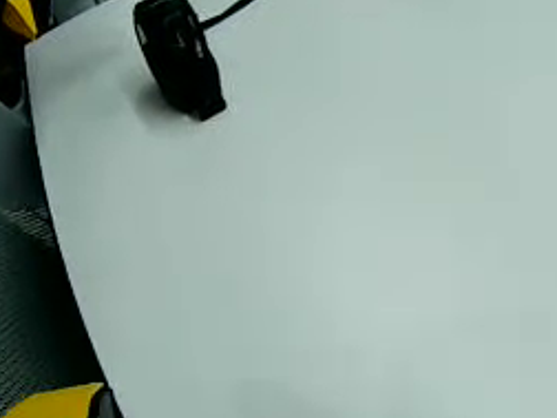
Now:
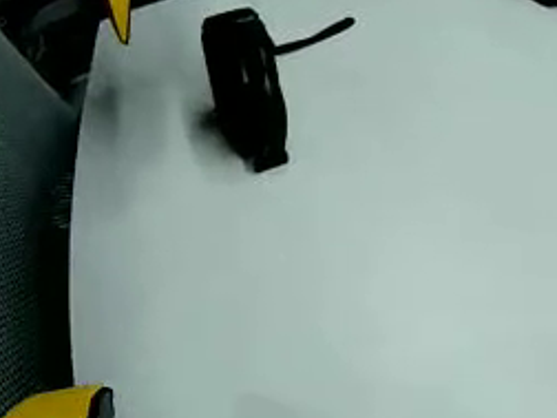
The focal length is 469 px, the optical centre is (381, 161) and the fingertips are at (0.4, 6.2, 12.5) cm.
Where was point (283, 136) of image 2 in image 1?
[219, 89]
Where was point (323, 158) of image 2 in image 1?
[257, 119]
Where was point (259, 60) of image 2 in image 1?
[189, 26]
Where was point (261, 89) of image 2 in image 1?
[194, 52]
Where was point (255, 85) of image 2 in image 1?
[188, 48]
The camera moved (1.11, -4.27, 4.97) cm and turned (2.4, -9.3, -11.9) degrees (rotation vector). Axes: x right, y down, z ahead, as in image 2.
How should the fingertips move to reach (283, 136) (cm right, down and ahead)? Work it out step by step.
In image 1: (219, 89)
Lens distortion: too large to triangulate
Depth by eye ≈ 31.0 cm
Right of the camera = (x − centre x) × depth / focal length = (283 − 381) × 31.0 / 469 = -6.5 cm
Down from the camera = (y − centre y) × depth / focal length = (136 − 161) × 31.0 / 469 = -1.7 cm
From the fingertips = (right, down, depth) − fingertips = (-6.5, -1.7, 31.0) − (0.4, 6.2, 12.5) = (-6.9, -7.9, 18.5) cm
Between the fingers? no
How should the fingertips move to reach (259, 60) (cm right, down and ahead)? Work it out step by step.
In image 1: (189, 26)
Lens distortion: too large to triangulate
Depth by eye ≈ 30.5 cm
Right of the camera ≈ -8.3 cm
Down from the camera ≈ -6.8 cm
From the fingertips = (right, down, depth) − fingertips = (-8.3, -6.8, 30.5) − (0.4, 6.2, 12.5) = (-8.7, -13.0, 18.0) cm
Between the fingers? no
